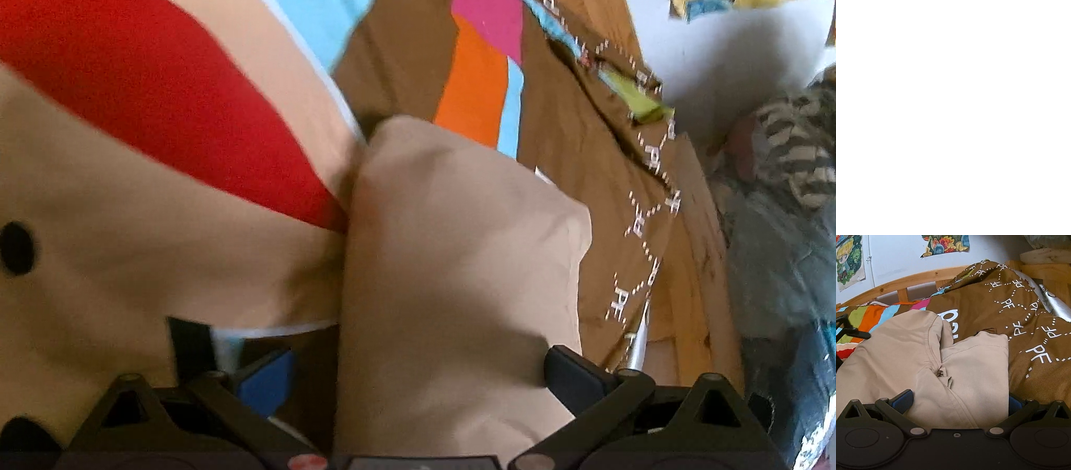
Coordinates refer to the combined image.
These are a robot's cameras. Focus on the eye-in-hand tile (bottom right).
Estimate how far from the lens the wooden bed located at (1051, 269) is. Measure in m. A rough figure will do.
0.25 meters
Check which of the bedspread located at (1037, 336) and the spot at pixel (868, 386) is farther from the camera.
the bedspread located at (1037, 336)
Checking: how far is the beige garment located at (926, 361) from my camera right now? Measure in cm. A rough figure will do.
16 centimeters
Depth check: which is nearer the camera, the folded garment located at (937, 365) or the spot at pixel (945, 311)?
the folded garment located at (937, 365)
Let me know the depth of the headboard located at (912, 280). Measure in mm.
538 millimeters
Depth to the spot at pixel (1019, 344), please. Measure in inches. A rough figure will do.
8 inches
